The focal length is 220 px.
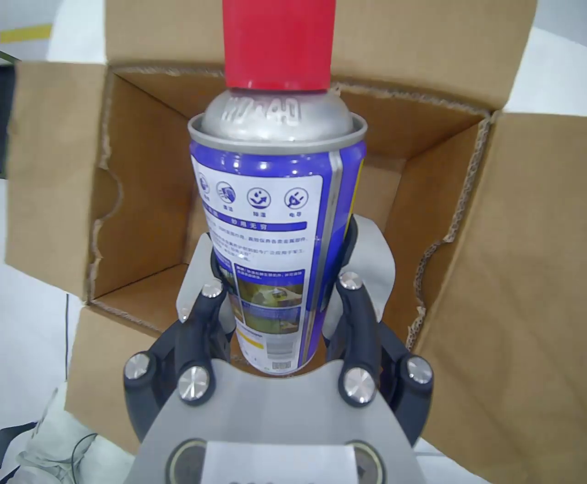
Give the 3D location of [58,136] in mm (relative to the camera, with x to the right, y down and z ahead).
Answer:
(-216, -95, 193)

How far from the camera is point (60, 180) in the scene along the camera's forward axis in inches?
7.84

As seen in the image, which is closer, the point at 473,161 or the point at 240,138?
the point at 240,138

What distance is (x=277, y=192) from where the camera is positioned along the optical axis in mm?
65

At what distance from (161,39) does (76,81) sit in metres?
0.102

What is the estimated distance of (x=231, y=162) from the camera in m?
0.064

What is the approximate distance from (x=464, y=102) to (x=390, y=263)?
0.124 m

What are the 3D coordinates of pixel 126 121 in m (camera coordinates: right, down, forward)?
(-0.154, -0.112, 0.206)

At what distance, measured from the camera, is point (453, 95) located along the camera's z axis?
0.124 metres

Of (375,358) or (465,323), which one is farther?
(465,323)

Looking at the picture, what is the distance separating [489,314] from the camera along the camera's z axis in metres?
0.124

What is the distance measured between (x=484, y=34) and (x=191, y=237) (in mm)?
383

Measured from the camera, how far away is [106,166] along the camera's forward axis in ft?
0.653

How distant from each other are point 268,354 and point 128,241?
0.717 feet

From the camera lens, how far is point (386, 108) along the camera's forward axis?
0.154 metres

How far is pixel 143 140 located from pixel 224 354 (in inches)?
9.68

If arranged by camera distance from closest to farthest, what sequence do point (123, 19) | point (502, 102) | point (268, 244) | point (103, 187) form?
point (268, 244)
point (502, 102)
point (123, 19)
point (103, 187)

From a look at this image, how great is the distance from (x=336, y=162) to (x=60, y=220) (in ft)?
0.907

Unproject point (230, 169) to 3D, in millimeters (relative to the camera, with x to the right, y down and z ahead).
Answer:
(-16, -19, 64)

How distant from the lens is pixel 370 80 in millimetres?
135

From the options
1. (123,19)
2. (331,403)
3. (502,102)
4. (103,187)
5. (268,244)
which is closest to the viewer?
(331,403)

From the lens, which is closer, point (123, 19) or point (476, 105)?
point (476, 105)

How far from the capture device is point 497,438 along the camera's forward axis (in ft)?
0.374
